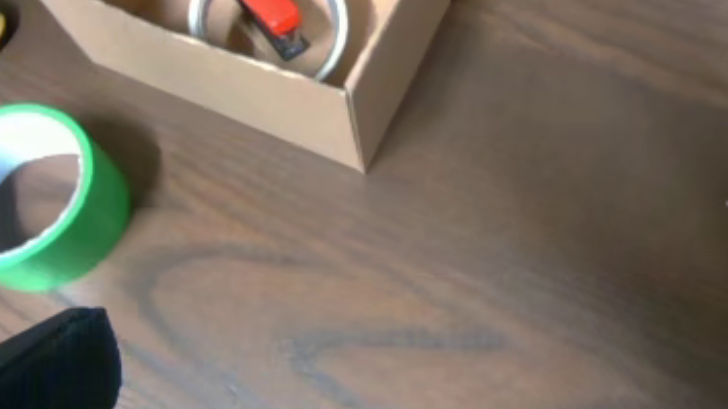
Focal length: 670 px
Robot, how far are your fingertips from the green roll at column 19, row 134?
It's 35.5 centimeters.

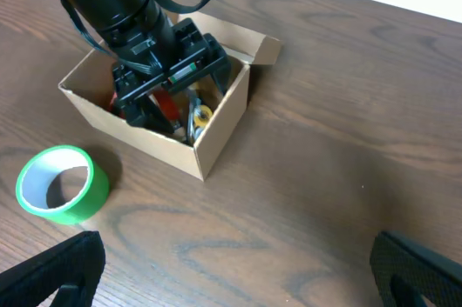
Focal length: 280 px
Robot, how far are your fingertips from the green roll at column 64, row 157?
It's 35.4 centimeters.

